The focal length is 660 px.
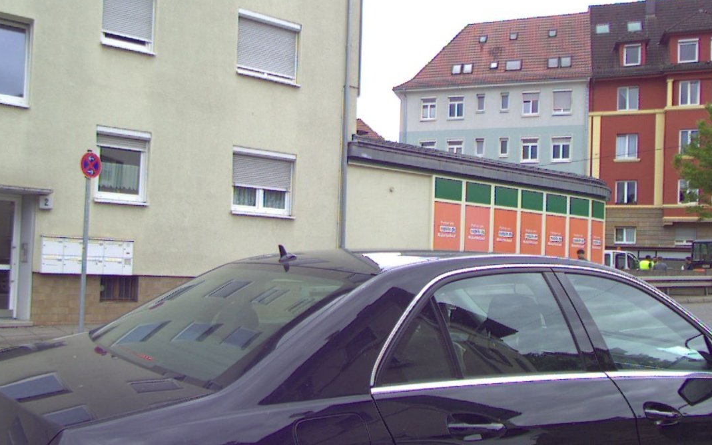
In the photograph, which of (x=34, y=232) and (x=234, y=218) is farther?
(x=234, y=218)

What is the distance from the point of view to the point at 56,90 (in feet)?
38.2

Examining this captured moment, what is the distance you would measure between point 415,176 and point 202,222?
20.6 ft

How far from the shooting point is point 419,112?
54194 millimetres

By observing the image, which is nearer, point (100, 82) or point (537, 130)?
point (100, 82)

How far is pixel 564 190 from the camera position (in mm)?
21371

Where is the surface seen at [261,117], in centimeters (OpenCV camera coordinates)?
(-211, -224, 1446)

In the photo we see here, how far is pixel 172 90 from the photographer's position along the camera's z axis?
1316 cm

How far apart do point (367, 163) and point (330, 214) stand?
1697mm

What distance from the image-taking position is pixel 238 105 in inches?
552

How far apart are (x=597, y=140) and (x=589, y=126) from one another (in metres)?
1.14

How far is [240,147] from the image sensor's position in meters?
14.1

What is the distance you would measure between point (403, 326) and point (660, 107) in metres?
50.6

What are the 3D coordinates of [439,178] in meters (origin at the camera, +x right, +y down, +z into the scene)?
(2.18, -1.11, 17.88)

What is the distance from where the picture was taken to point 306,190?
49.8ft

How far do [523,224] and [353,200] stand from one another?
6385 millimetres

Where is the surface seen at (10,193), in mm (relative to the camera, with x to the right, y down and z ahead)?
(-6337, -517, 11486)

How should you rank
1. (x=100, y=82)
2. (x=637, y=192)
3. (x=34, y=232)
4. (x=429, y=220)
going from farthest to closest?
(x=637, y=192) > (x=429, y=220) > (x=100, y=82) > (x=34, y=232)

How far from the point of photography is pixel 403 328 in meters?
3.64

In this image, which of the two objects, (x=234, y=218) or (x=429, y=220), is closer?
(x=234, y=218)

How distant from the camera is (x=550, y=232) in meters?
20.9

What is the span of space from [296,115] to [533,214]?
28.7 ft

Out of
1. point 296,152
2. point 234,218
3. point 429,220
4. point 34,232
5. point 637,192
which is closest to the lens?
point 34,232
